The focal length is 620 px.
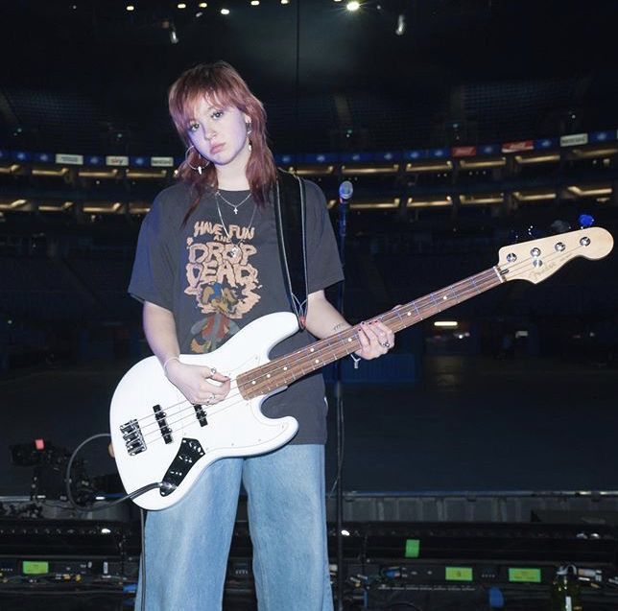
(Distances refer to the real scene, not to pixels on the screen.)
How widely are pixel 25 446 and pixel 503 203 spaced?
33636 millimetres

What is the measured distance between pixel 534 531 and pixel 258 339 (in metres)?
2.38

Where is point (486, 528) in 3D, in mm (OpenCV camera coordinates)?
(1033, 1299, 3611)

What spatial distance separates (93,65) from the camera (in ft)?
87.2

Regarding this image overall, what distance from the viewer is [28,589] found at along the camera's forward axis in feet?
12.5

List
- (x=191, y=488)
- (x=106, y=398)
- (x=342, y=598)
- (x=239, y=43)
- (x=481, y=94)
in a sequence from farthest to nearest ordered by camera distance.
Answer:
(x=481, y=94)
(x=239, y=43)
(x=106, y=398)
(x=342, y=598)
(x=191, y=488)

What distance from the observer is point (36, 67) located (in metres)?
26.4

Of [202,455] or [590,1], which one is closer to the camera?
[202,455]

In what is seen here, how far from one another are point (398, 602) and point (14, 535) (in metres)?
2.37

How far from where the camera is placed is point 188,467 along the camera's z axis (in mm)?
2023

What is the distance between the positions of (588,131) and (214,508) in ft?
117

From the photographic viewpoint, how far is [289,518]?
203cm

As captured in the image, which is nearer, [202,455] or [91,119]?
[202,455]

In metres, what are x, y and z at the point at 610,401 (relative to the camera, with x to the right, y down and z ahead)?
(6.62, 2.10, 13.57)

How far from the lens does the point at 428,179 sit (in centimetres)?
3666

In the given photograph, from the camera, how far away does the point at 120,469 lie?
211cm

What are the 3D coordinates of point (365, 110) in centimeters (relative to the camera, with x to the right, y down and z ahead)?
(318, -1102, 3503)

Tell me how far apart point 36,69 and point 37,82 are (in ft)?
9.08

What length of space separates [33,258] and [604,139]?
3022 cm

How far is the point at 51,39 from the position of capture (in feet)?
75.4

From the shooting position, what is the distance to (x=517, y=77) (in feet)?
96.0

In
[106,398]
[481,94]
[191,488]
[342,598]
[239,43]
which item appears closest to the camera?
[191,488]

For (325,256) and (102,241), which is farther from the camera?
(102,241)
